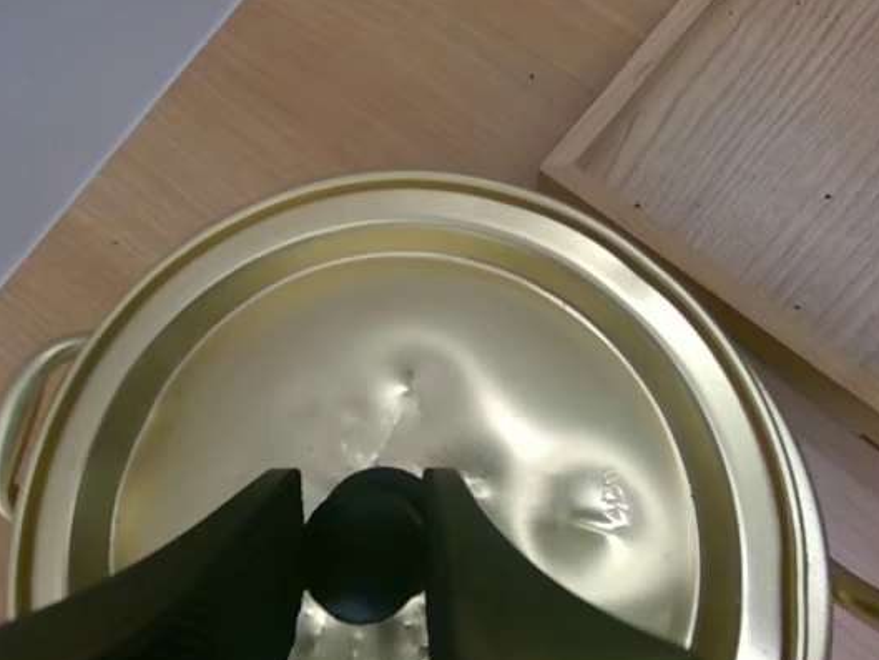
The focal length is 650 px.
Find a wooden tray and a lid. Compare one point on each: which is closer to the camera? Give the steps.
Wooden tray: pixel (770, 142), depth ≈ 21.2 cm
Lid: pixel (414, 321), depth ≈ 14.9 cm
Comparison: 14.9 < 21.2
Closer: lid
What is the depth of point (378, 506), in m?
0.118
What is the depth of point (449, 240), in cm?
14.9
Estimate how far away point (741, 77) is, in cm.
21.7
